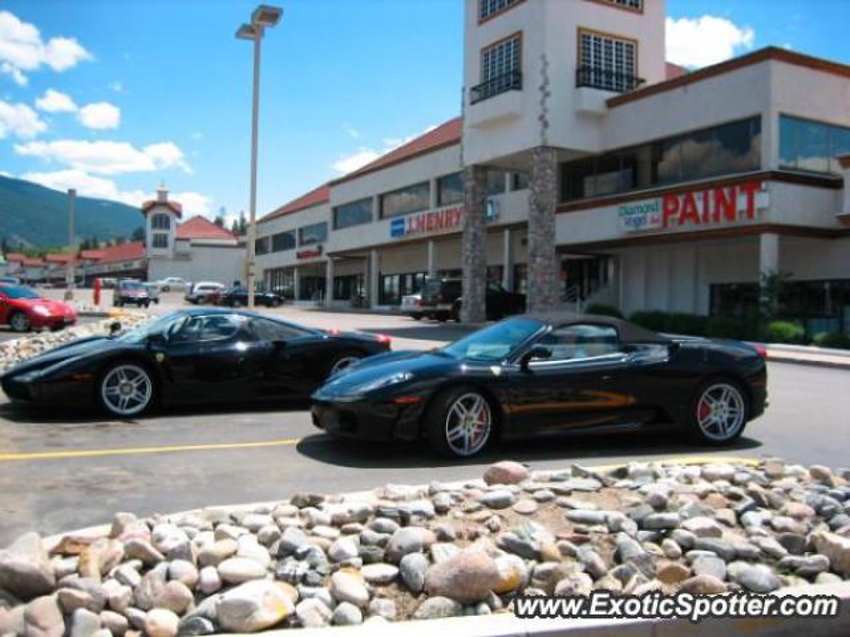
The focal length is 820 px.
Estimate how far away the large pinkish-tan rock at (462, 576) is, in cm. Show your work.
Edges: (425, 576), (500, 576)
Real size ≈ 33.2 cm
Size in pixels = 500 − 425 = 75 px
Distance = focal length × real size / size in pixels = 820 × 33.2 / 75 = 363.0 cm
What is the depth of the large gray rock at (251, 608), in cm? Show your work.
Edges: (215, 611), (297, 597)
Real size ≈ 33.9 cm
Size in pixels = √((297 − 215)² + (611 − 597)²) = 83 px
Distance = focal length × real size / size in pixels = 820 × 33.9 / 83 = 334.9 cm
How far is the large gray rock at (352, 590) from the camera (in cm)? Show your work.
Edges: (329, 588), (368, 588)
Real size ≈ 17.3 cm
Size in pixels = 368 − 329 = 39 px
Distance = focal length × real size / size in pixels = 820 × 17.3 / 39 = 363.7 cm
